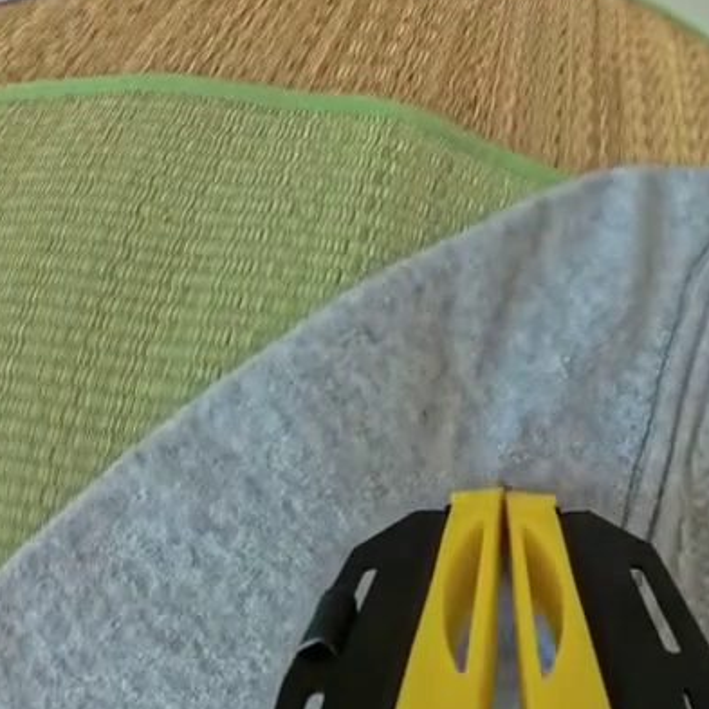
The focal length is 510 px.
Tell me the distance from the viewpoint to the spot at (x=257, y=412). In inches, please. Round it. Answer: 7
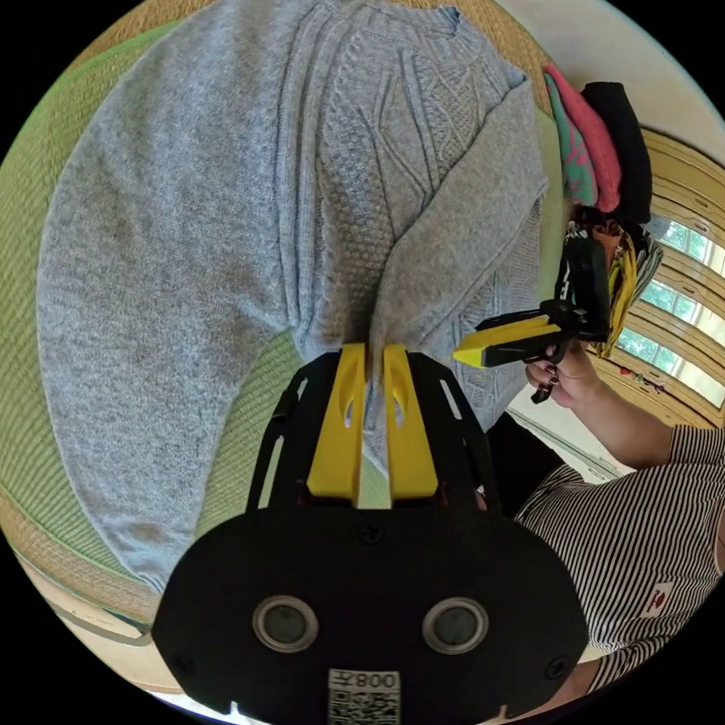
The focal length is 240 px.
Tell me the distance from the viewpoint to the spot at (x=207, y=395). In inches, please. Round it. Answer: 5
